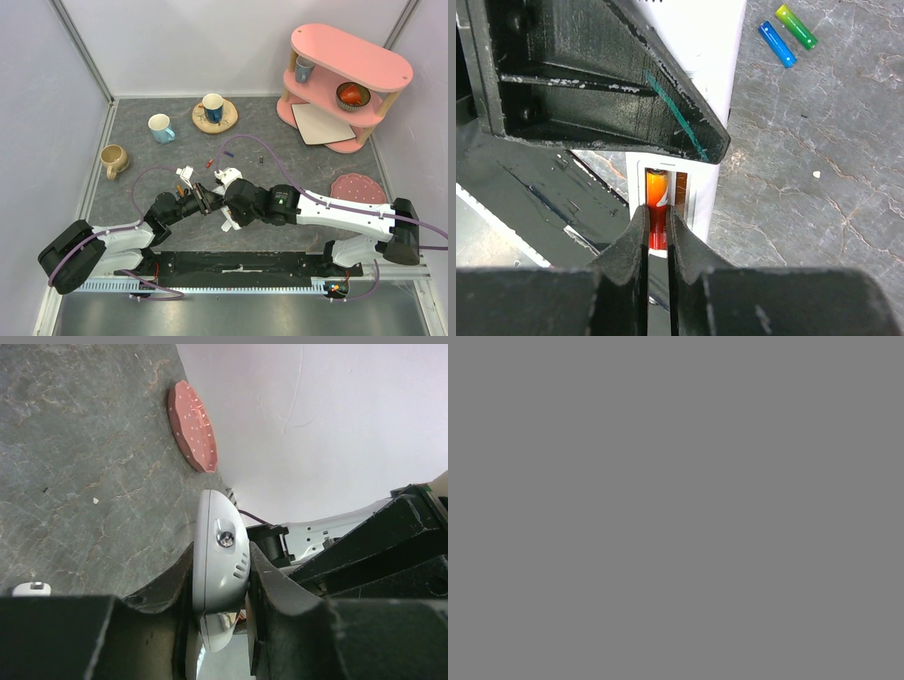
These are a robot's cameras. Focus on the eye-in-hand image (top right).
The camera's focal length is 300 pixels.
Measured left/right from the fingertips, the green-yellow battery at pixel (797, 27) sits 4.6 inches right.
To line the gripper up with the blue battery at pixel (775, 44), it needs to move 3.9 inches right.
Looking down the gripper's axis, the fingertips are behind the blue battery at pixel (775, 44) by 6.3 inches.
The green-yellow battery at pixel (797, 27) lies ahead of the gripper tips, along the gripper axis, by 6.5 inches.
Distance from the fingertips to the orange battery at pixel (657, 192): 0.6 inches.
